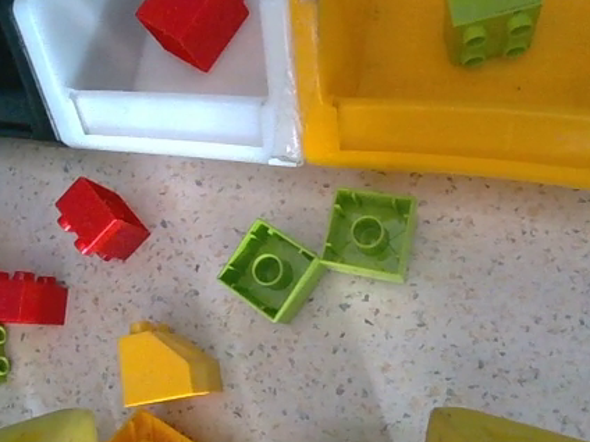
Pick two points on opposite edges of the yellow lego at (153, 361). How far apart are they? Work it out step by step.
Real size ≈ 3.3 cm
Edge pixels: (122, 367), (201, 353)
Size in pixels = √((201 − 122)² + (367 − 353)²) = 80 px
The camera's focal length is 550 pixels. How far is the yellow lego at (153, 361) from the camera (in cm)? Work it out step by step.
Depth = focal length × real size / size in pixels = 550 × 3.3 / 80 = 22.7 cm
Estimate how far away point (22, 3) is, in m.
0.223
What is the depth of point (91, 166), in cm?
29.3
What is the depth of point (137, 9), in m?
0.285
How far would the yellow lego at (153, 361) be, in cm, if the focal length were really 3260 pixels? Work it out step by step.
Depth = focal length × real size / size in pixels = 3260 × 3.3 / 80 = 134.5 cm
